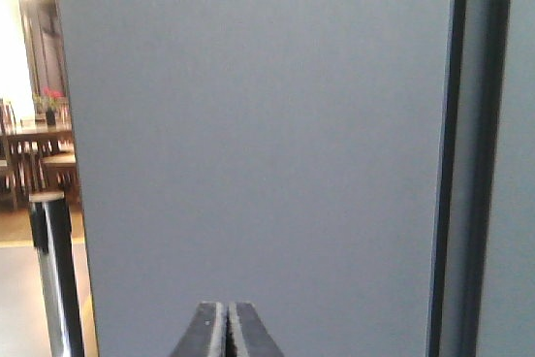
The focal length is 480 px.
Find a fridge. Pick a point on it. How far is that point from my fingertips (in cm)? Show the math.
Where the fingertips would meet: pixel (226, 335), depth: about 12.0 cm
Fridge: pixel (256, 175), depth: about 51.9 cm
Ahead = object depth - fingertip depth = 51.9 - 12.0 = 39.9 cm
Right of the fingertips: about 3.3 cm
Down from the fingertips: about -7.4 cm
Straight-line distance = sqrt(ahead^2 + right^2 + down^2) = sqrt(39.9^2 + 3.3^2 + (-7.4)^2) = 40.7 cm
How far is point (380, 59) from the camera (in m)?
0.475
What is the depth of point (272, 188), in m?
0.523
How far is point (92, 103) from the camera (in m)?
0.494
